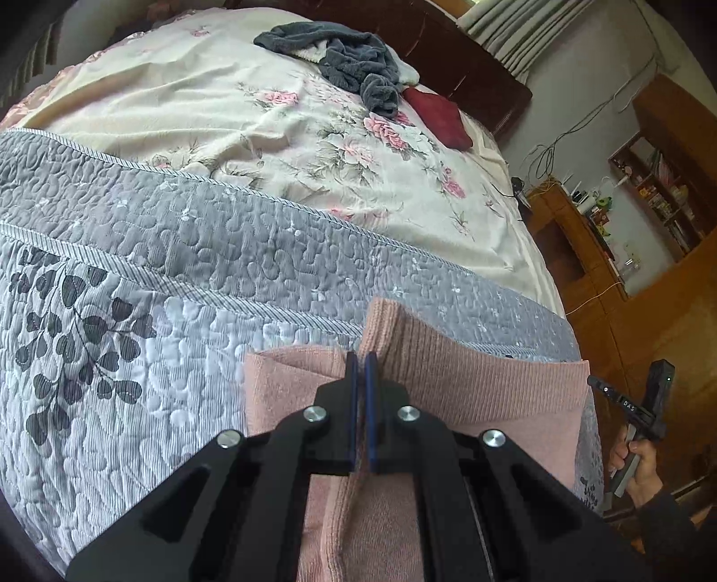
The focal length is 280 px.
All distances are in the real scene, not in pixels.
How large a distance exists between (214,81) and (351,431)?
25.53 inches

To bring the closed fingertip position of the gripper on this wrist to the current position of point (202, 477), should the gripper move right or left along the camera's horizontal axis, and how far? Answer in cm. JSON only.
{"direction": "left", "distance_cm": 4.1}

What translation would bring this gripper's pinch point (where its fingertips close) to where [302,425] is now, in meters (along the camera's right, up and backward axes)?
(-0.017, -0.004, 0.057)

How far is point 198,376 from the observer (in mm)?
200

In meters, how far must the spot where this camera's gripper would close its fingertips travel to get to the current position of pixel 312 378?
0.125

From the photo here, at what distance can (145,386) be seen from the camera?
0.164 m

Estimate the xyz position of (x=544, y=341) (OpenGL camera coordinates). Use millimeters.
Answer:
(450, -116, -559)

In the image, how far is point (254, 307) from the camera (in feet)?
0.878

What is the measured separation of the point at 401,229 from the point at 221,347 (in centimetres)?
33.5

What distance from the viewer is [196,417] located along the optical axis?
0.182 m

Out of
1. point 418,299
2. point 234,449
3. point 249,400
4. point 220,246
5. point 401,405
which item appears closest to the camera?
point 234,449

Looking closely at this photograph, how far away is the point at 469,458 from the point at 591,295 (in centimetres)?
200.3

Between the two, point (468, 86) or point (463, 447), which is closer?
point (463, 447)

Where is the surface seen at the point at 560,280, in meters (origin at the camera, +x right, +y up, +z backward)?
(1.532, 0.110, -1.704)

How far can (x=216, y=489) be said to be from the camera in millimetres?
47

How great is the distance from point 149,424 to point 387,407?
0.197m

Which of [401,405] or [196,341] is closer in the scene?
[401,405]

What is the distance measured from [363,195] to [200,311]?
0.337 metres

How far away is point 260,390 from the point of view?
21.2cm

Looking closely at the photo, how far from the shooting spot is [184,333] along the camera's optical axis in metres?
0.209

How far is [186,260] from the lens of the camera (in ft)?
0.754

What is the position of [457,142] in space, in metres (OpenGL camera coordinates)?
(0.404, 0.631, -0.965)

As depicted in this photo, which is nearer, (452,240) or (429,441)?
(429,441)

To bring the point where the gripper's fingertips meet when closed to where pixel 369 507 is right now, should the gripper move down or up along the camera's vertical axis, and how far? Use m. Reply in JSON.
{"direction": "down", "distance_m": 0.084}

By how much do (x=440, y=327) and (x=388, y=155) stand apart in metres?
0.440

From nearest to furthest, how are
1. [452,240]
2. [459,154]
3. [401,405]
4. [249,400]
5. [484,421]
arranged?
[401,405] < [484,421] < [249,400] < [452,240] < [459,154]

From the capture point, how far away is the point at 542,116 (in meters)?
1.358
